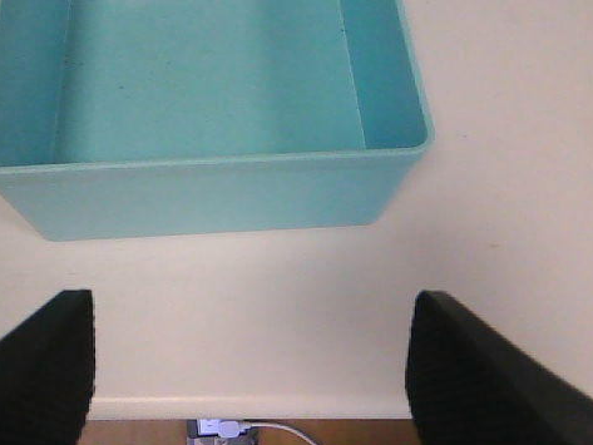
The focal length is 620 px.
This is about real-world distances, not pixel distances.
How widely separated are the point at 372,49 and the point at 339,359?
19.8 centimetres

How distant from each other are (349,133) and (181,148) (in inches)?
4.65

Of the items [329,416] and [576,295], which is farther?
[576,295]

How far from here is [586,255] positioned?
41.1cm

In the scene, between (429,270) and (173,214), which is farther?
(429,270)

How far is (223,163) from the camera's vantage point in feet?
1.01

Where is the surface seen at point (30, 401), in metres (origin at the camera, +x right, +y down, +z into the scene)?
(-0.036, 0.024, 0.084)

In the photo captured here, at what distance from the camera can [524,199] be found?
1.400 feet

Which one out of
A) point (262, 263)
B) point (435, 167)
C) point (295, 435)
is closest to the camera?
point (262, 263)

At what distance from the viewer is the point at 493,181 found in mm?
432

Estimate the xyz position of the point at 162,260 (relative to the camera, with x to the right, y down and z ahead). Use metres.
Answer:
(-0.086, 0.024, 0.393)

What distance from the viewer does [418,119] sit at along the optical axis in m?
0.33

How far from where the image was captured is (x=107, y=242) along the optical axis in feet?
1.30

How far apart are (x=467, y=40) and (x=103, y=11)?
28.6cm

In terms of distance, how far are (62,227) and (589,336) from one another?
1.061 ft

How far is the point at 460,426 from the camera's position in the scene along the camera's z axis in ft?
0.32

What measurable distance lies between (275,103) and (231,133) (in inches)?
1.60

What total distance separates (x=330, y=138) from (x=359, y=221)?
67 millimetres

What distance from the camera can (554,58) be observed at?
485 mm

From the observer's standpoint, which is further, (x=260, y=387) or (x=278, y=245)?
(x=278, y=245)

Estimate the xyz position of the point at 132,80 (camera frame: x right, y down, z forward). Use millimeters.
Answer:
(-121, -104, 443)

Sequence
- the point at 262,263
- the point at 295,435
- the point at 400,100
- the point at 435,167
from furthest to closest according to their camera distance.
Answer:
1. the point at 295,435
2. the point at 435,167
3. the point at 262,263
4. the point at 400,100

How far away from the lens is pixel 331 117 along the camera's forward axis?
0.44m
